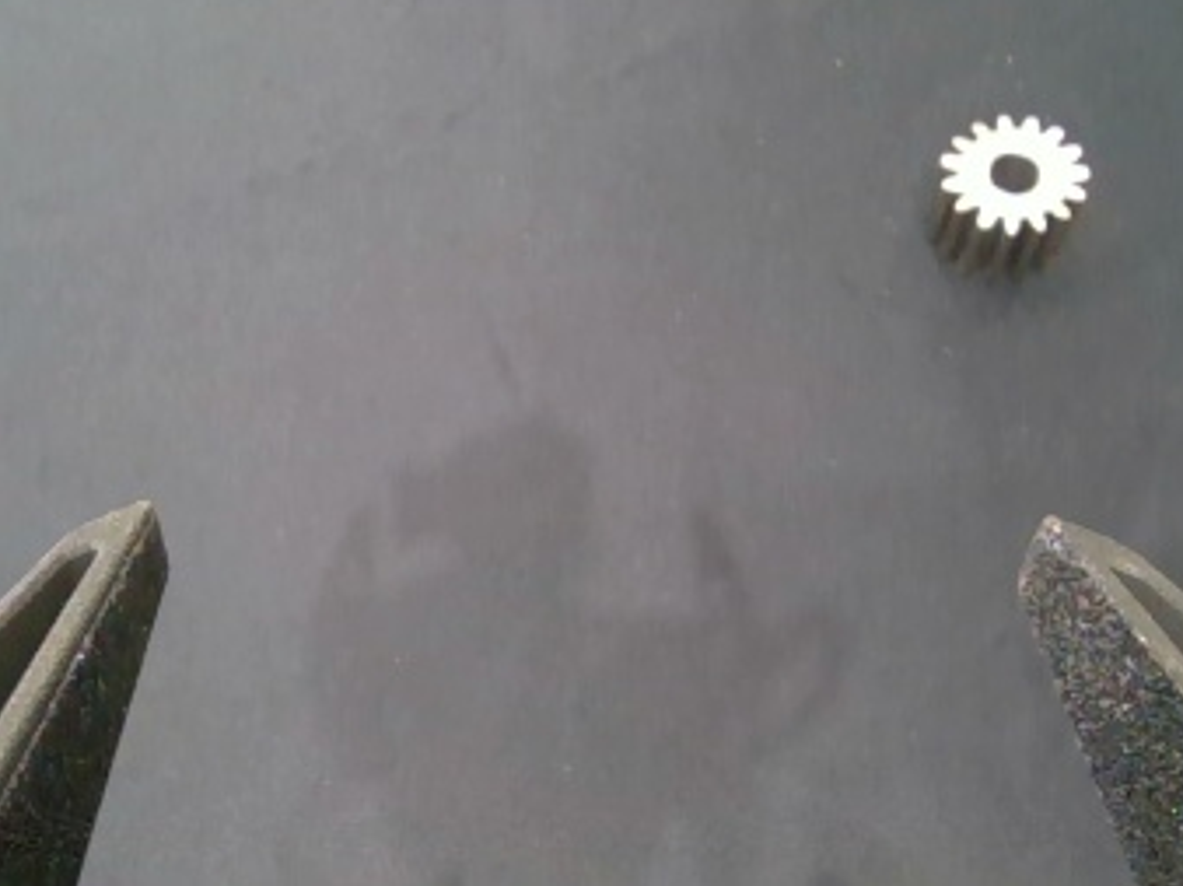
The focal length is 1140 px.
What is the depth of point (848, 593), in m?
0.33
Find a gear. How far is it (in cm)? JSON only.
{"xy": [1016, 173], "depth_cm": 34.4}
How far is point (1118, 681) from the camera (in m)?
0.11
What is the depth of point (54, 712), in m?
0.09
